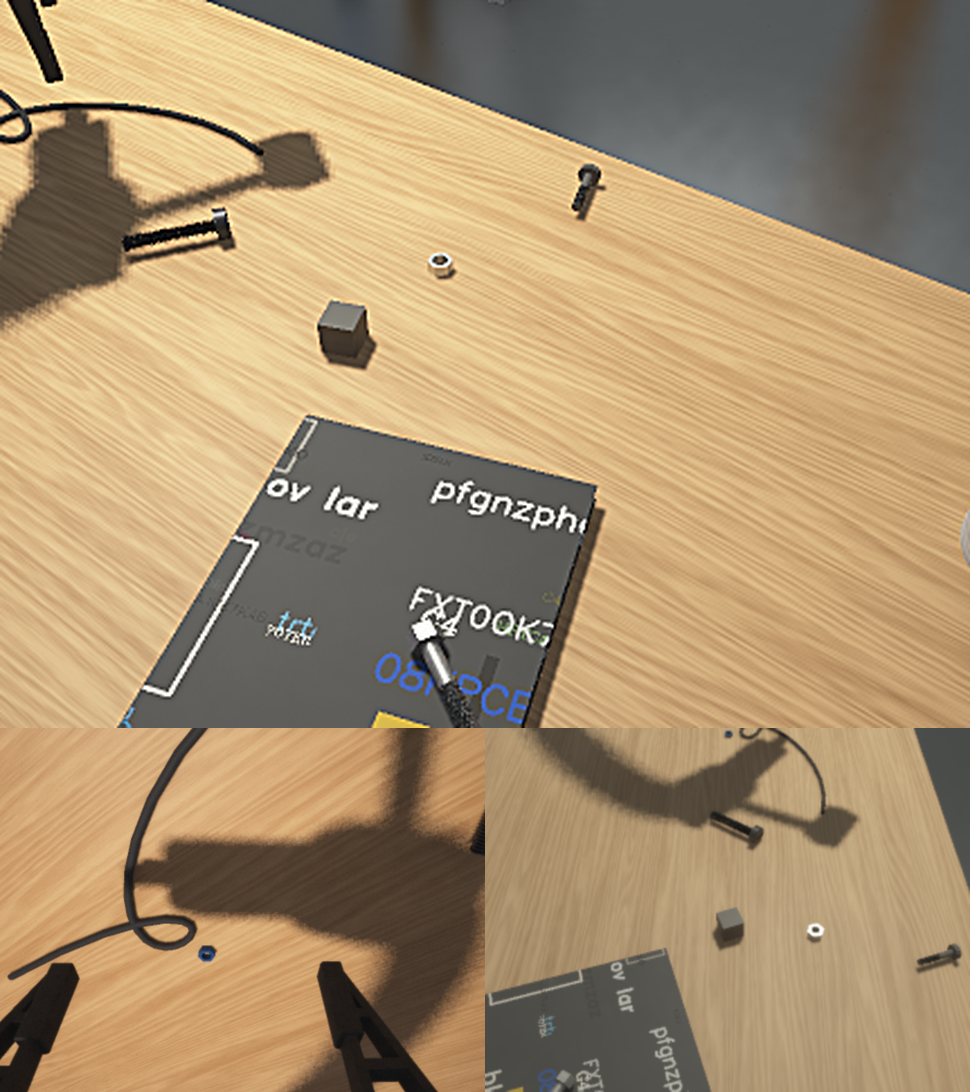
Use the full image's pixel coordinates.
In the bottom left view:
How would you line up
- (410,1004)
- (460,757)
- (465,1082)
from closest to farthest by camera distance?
(460,757) → (410,1004) → (465,1082)

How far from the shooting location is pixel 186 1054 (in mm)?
304

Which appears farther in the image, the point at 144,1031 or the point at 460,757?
the point at 144,1031

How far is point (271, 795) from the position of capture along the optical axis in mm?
164

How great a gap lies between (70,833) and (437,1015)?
289mm

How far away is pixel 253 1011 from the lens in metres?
0.268

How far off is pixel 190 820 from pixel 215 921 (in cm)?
6.5

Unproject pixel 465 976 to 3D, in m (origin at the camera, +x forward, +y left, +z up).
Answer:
(0.246, -0.159, -0.047)

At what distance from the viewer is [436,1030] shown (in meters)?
0.288

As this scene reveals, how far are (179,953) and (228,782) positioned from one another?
11.5 centimetres

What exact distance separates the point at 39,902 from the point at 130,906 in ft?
0.176

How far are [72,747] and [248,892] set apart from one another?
0.109m

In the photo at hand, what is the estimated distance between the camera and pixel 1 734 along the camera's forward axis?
146 mm

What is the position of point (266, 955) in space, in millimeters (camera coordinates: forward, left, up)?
(230, -16, -30)

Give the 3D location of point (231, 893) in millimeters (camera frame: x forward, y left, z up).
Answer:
(199, 7, 9)

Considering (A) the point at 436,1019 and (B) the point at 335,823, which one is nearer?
(B) the point at 335,823

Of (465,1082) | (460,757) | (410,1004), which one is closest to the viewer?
(460,757)

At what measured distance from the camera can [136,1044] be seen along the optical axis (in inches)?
11.55

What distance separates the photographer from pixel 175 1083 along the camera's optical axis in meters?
0.337

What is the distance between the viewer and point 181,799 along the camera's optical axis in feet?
0.538

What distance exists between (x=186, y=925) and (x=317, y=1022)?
5.63 inches

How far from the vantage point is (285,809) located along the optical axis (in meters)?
0.168
